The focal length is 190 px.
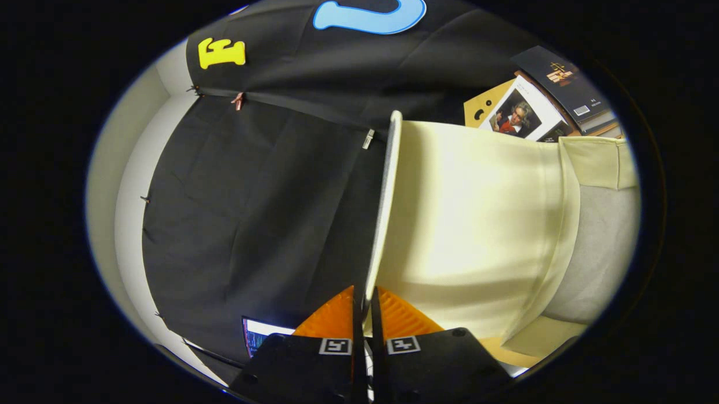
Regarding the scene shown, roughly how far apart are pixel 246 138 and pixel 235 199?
359mm

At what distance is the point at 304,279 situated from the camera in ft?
2.432

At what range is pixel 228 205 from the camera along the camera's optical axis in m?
0.734

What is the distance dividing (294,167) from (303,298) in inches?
26.98

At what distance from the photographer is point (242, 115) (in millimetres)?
805

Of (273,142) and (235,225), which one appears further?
(273,142)

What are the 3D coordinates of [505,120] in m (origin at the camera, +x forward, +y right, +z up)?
(0.282, 0.312, 0.210)

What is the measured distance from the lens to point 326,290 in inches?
29.50

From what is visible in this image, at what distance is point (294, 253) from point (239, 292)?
0.383m

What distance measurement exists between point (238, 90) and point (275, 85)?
0.999 ft

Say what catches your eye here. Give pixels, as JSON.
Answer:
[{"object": "storage box lid", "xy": [470, 226]}]

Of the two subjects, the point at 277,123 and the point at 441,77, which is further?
the point at 277,123

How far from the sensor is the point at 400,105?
2.329 feet

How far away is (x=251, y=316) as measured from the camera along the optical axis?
648 mm

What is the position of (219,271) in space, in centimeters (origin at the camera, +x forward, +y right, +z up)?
(66.7, -67.3, -36.8)

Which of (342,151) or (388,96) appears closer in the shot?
(388,96)

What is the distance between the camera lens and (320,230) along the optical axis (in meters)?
0.793

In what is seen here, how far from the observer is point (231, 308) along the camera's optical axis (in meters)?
0.632
